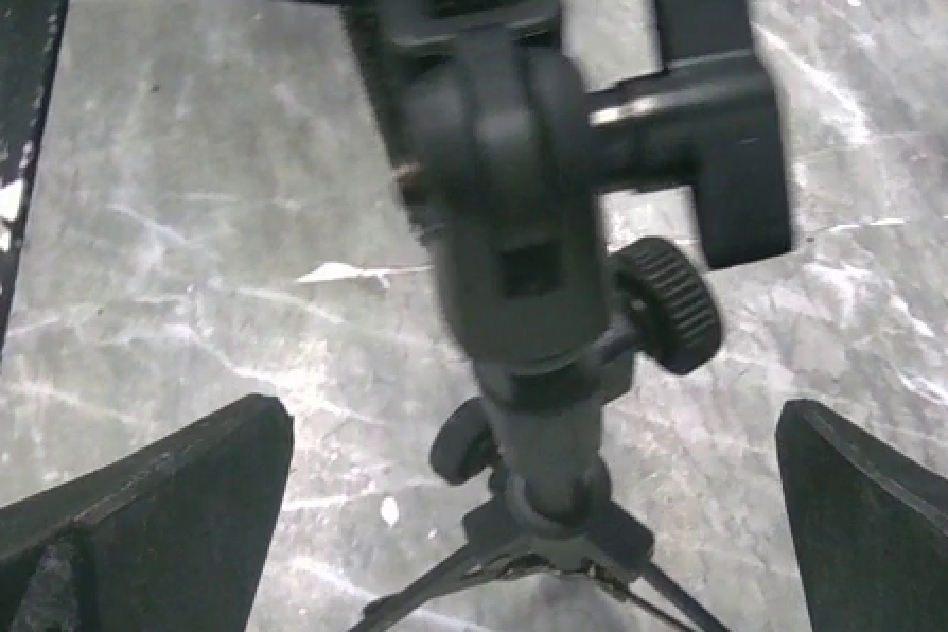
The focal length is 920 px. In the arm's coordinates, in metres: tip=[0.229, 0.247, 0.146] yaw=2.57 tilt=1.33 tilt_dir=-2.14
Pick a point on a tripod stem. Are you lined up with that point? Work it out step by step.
Tripod stem: pixel (546, 255)
Spot straight below the gripper: (526, 421)
Offset right in the picture ≈ 0.007 m
Offset up in the picture ≈ -0.006 m, after correcting for the viewing angle (in raw pixels, the point is above the landing spot)
Picture right, in the arm's axes = (cos(yaw), sin(yaw)) = (cos(2.57), sin(2.57)) = (-0.841, 0.541)
Picture up, in the arm's axes = (-sin(yaw), cos(yaw)) = (-0.541, -0.841)
Move = offset right × picture right + offset up × picture up = 0.007 × (-0.841, 0.541) + (-0.006) × (-0.541, -0.841) = (-0.003, 0.009) m
New position = tip + move = (0.229, 0.247) + (-0.003, 0.009) = (0.226, 0.256) m
Length of the move = √((-0.003)² + 0.009²) = 0.009 m
Lined up (within 0.02 m)? 0.009 < 0.02, so yes
